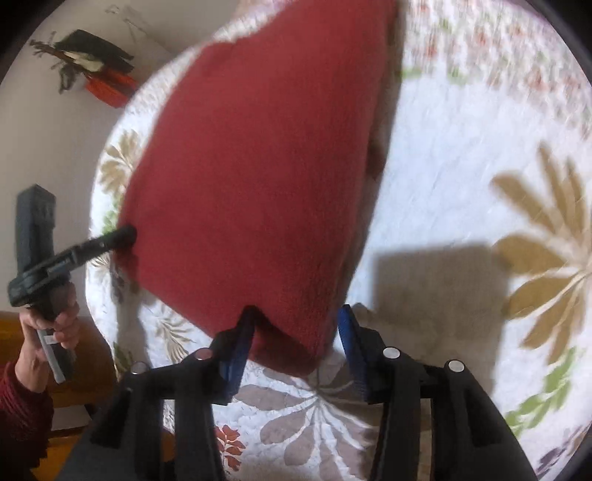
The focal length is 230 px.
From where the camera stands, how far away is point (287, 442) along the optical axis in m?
0.143

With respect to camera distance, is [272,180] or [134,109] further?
[134,109]

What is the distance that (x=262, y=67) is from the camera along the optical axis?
15.1cm

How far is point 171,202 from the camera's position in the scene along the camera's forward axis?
18.1cm

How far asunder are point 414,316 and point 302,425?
121 mm

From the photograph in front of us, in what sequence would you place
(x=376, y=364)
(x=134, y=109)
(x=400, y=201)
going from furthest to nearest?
(x=134, y=109) → (x=400, y=201) → (x=376, y=364)

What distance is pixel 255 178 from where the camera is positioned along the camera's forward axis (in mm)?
146

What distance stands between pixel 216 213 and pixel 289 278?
7.3 cm

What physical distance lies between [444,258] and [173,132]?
0.863 feet

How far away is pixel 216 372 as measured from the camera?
0.073 meters

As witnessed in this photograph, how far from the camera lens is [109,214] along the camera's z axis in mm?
324

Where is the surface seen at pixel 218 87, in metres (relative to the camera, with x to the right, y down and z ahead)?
(-0.076, -0.163, 0.172)

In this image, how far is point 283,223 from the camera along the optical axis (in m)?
0.137

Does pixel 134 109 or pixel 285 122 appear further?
pixel 134 109

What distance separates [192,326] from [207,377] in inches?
5.55

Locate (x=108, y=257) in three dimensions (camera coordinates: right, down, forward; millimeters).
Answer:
(-321, 11, 293)

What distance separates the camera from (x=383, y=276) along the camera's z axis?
117 millimetres

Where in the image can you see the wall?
(52, 133)
